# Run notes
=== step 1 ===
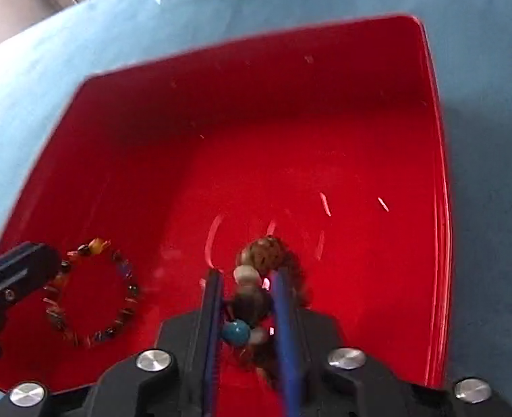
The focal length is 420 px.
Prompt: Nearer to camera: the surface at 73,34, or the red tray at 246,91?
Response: red tray at 246,91

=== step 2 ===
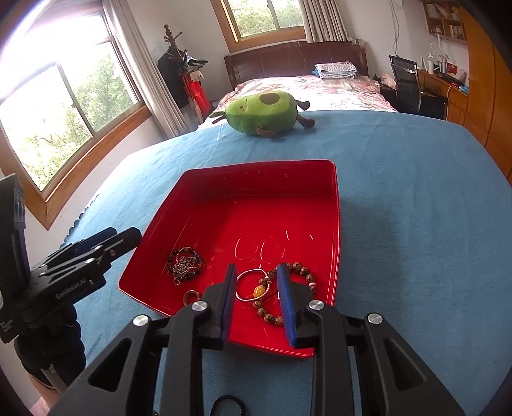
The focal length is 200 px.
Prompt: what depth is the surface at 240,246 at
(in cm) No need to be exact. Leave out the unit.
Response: 27

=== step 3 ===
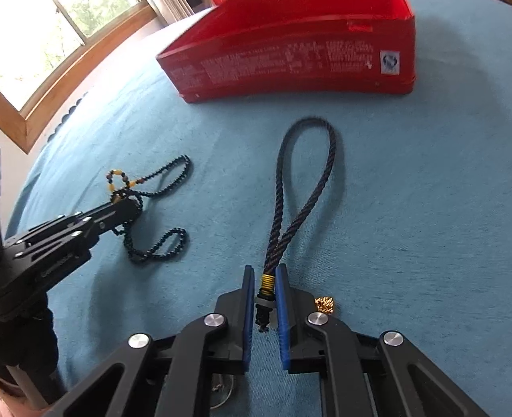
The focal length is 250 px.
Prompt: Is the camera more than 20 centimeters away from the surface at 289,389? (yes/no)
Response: no

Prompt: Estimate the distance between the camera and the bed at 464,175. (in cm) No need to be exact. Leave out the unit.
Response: 11

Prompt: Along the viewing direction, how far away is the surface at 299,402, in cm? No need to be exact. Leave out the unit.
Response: 9

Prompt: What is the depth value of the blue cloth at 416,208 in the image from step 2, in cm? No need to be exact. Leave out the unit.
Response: 22

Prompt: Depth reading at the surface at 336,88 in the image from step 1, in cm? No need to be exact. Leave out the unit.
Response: 25

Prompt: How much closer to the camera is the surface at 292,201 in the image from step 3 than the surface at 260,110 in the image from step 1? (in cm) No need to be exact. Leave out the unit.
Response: 13

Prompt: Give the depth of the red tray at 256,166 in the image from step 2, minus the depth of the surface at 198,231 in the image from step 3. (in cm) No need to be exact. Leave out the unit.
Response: 12

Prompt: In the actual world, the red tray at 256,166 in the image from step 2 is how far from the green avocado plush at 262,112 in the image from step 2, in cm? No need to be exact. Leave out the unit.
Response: 21

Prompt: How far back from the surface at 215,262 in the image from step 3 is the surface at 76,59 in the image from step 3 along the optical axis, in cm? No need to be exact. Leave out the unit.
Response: 89

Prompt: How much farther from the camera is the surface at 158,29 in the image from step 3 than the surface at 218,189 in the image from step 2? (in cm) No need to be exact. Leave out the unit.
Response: 117

